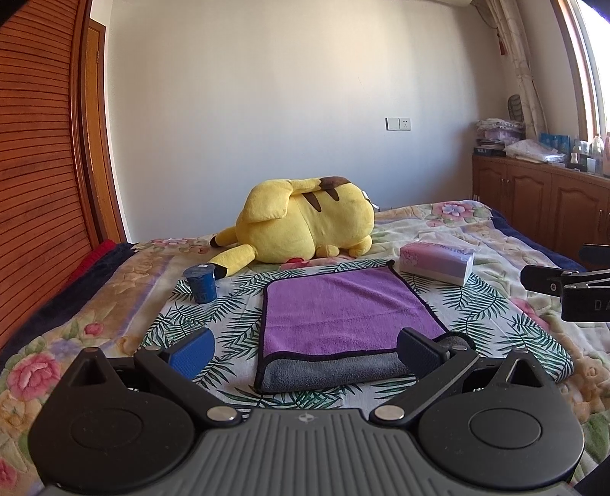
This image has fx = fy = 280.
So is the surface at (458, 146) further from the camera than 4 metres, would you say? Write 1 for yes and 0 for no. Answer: 0
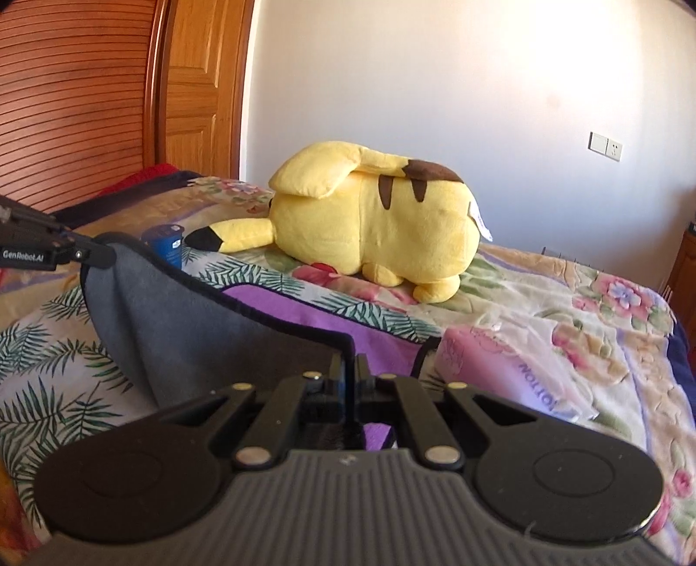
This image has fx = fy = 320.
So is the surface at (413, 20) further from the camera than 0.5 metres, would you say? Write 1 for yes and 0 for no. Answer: 1
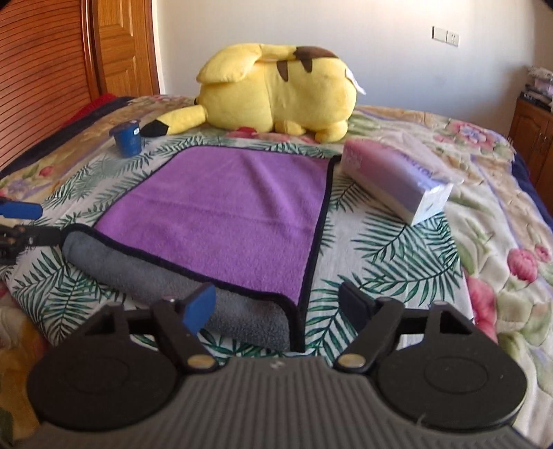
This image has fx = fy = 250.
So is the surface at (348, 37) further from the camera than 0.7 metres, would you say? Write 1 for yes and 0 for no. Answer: 1
